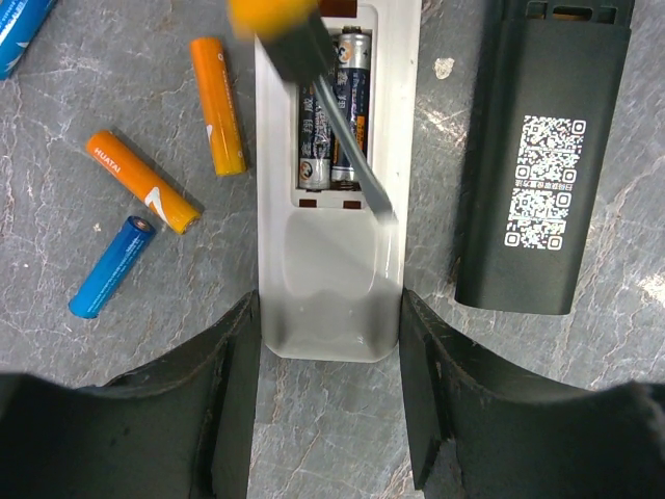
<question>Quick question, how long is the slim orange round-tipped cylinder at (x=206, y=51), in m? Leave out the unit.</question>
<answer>0.043</answer>
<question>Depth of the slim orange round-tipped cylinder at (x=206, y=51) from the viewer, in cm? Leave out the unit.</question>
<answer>12.7</answer>
